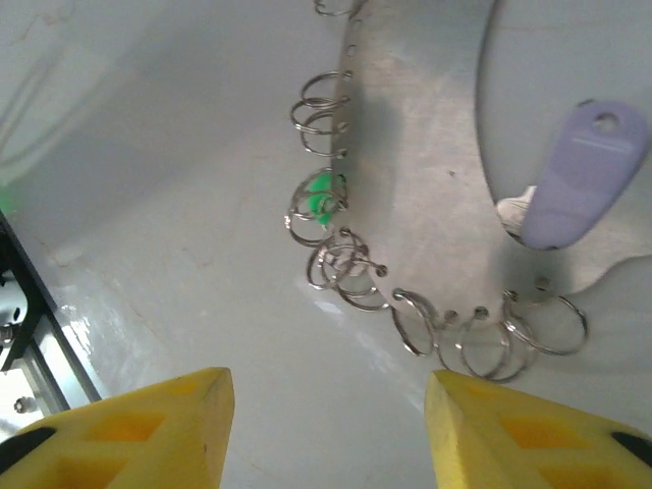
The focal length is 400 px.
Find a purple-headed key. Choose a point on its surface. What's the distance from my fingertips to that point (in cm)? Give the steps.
Where the fingertips would meet: at (329, 387), depth ~ 9.4 cm
Purple-headed key: at (601, 148), depth ~ 11.4 cm
Forward = object depth - fingertip depth = 11.4 - 9.4 = 2.0 cm
Right of the fingertips ~ 7.8 cm
Down from the fingertips ~ -6.1 cm
Total distance = sqrt(forward**2 + right**2 + down**2) = sqrt(2.0**2 + 7.8**2 + (-6.1)**2) = 10.1 cm
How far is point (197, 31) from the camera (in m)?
0.202
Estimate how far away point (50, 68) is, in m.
0.276
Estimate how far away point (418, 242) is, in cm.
14.0
